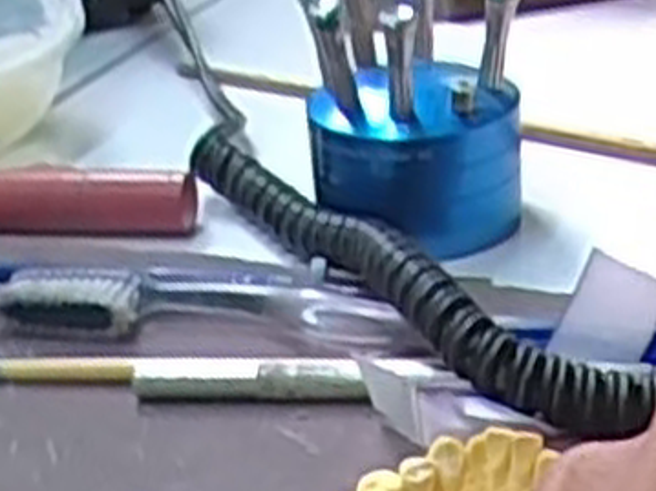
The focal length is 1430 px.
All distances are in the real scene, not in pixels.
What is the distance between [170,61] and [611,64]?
0.613 feet

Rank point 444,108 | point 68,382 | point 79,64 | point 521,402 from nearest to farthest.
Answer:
point 521,402 → point 68,382 → point 444,108 → point 79,64

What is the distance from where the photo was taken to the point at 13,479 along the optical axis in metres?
0.301

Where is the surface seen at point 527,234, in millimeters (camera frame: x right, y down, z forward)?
(56, -3, 403)

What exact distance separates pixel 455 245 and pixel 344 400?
86 mm

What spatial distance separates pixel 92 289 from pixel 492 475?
0.454ft

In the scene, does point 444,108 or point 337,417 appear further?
point 444,108

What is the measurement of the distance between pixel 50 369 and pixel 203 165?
4.44 inches

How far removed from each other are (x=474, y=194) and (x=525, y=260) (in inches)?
1.08

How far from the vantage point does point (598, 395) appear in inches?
11.56

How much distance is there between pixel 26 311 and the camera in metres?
0.354

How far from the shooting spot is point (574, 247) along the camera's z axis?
38.0 cm

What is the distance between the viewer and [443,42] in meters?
0.582

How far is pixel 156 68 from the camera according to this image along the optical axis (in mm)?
545

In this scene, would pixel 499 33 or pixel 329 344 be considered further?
pixel 499 33

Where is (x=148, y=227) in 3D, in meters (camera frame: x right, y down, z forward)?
(-0.050, -0.005, 0.409)

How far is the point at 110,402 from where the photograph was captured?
326 mm

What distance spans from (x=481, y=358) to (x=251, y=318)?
0.070 meters

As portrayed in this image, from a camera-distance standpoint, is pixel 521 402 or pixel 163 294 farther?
pixel 163 294

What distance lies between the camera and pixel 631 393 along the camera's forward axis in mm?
293

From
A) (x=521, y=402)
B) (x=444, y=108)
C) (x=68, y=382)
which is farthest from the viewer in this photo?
(x=444, y=108)

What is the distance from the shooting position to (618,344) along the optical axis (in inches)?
12.35

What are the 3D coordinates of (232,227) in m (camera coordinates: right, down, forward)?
(-0.027, -0.005, 0.412)
